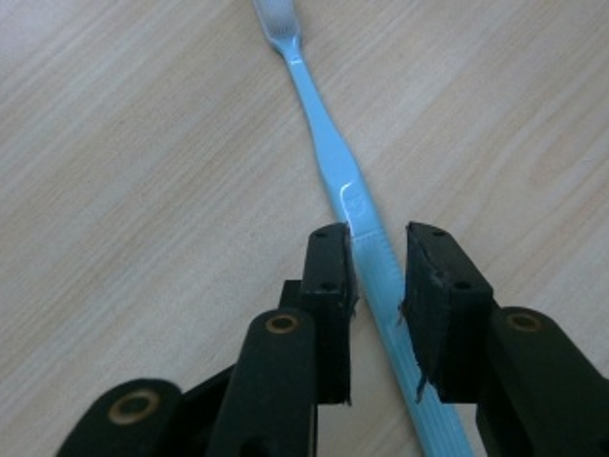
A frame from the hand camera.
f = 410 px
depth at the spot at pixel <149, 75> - 0.155 metres
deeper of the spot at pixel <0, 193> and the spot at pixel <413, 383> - the spot at pixel <0, 193>
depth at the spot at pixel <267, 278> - 0.133 metres
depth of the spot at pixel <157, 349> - 0.134 metres
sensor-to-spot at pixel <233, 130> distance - 0.146 metres
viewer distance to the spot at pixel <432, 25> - 0.143 metres
